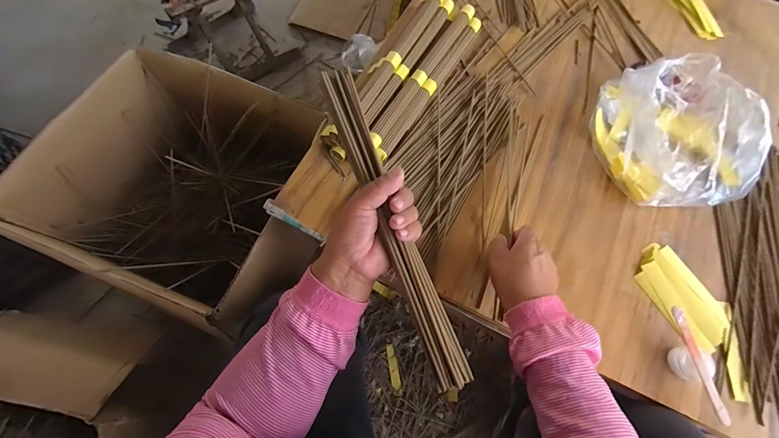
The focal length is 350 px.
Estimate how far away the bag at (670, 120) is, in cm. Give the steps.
Opposite edges: (589, 130), (771, 130)
Physical size: about 24.8 cm
Apparent size = 771 - 589 = 182 px
Depth = focal length * physical size / apparent size = 350 * 24.8 / 182 = 47.7 cm
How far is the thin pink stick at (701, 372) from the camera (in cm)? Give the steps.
Opposite edges: (674, 306), (727, 426)
Physical size: about 14.7 cm
Apparent size = sqrt((727 - 674)^2 + (426 - 306)^2) = 131 px
Depth = focal length * physical size / apparent size = 350 * 14.7 / 131 = 39.3 cm
